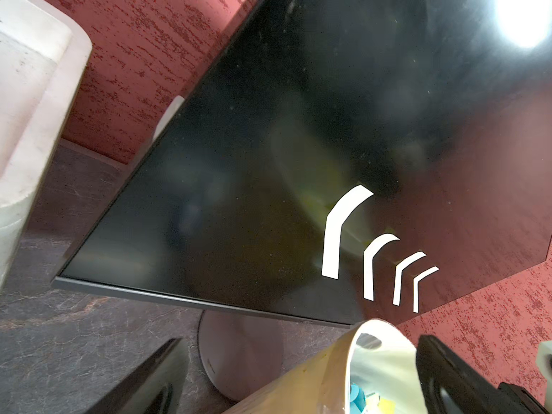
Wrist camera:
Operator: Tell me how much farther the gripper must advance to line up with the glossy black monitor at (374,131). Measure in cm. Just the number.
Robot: 8.3
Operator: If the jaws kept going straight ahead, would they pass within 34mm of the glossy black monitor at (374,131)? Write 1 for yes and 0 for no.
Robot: 0
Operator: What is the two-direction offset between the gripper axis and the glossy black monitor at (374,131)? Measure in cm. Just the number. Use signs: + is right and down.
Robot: (4.2, -6.4)
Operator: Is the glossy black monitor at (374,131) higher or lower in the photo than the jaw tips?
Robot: higher
